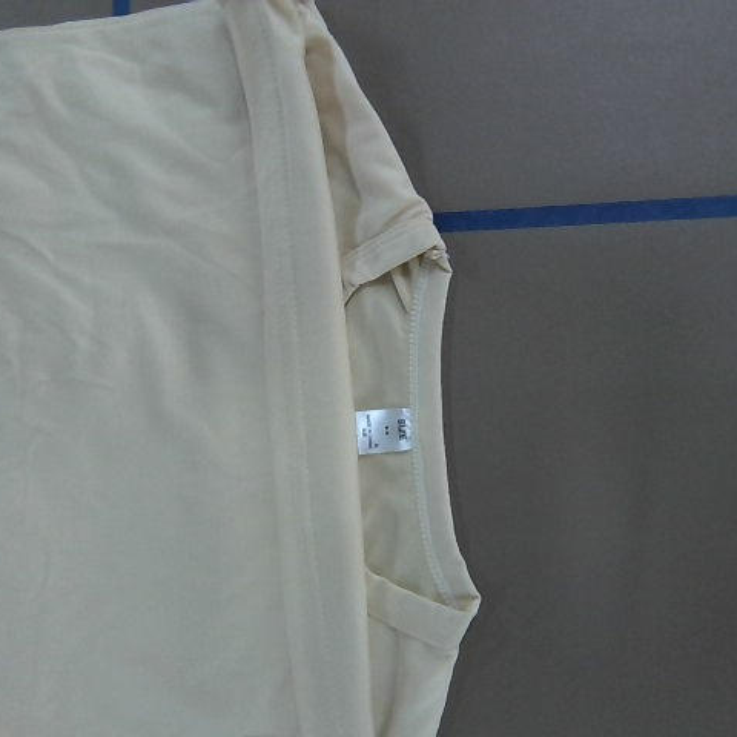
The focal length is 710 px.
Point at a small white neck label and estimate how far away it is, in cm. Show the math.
Position in the image: (381, 430)
Endpoints: (356, 431), (412, 431)
Span in the image = 412 - 356 = 56 px
Physical span ≈ 2.6 cm
Distance = focal length · physical span / span in the image = 710 · 2.6 / 56 = 33.0 cm
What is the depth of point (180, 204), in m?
0.362
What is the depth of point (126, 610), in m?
0.344
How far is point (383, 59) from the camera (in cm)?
35.6
